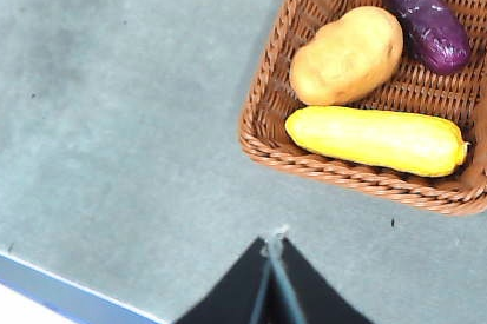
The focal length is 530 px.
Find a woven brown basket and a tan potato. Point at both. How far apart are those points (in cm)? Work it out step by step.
Woven brown basket: at (269, 90), depth ≈ 40.3 cm
Tan potato: at (348, 54), depth ≈ 38.1 cm
Gap in the image plane ≈ 6.2 cm
Depth gap = 40.3 − 38.1 = 2.2 cm
Straight-line distance = √(gap in the image plane² + depth gap²) = √(6.2² + 2.2²) = 6.6 cm
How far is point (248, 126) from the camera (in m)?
0.39
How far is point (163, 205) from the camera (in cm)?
46.4
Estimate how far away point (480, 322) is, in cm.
36.2
